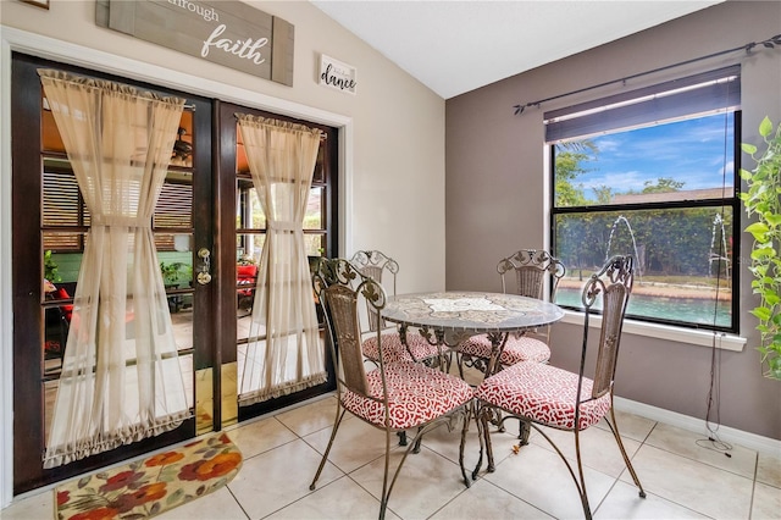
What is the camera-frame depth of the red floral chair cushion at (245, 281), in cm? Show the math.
Edges: (247, 263), (246, 296)
Actual size parallel to the image plane: about 21.9 cm
Apparent size = sqrt((247 - 246)^2 + (296 - 263)^2) = 33 px
Focal length: about 360 px
Distance from the camera = focal length * actual size / apparent size = 360 * 21.9 / 33 = 238.9 cm
